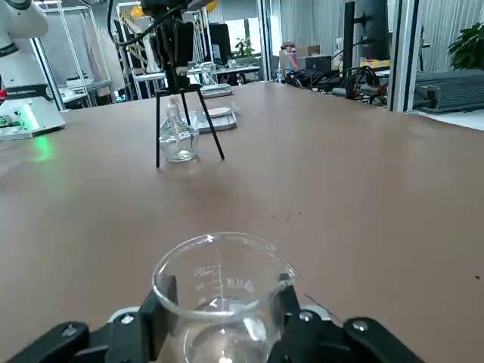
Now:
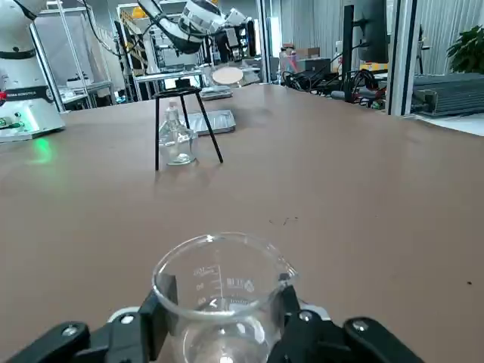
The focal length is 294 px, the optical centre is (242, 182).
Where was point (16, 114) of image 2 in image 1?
[15, 112]
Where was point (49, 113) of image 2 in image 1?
[49, 112]
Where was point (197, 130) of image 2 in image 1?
[198, 127]
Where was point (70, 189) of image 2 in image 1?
[71, 186]
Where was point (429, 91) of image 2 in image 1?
[431, 87]
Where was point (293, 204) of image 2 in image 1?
[296, 200]
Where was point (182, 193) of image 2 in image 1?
[184, 189]
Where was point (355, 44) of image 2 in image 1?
[355, 42]
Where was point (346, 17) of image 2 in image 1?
[347, 14]
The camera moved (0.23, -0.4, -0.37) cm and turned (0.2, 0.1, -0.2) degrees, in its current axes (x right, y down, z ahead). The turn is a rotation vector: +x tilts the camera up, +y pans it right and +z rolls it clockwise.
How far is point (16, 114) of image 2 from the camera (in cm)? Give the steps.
In image 1: (15, 112)
Lens distortion: small
With the camera's turn undone = (15, 112) rotated by (-0.2, -0.1, 0.2) degrees = (15, 112)
Disparity in y = 112 - 114 = -2 px, too small to triangulate
Depth by eye ≈ 91.7 cm
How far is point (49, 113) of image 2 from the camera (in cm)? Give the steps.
In image 1: (49, 112)
Lens distortion: small
With the camera's turn undone = (49, 112) rotated by (-0.2, -0.1, 0.2) degrees = (49, 112)
Disparity in y = 112 - 113 = -1 px, too small to triangulate
Depth by eye ≈ 97.1 cm
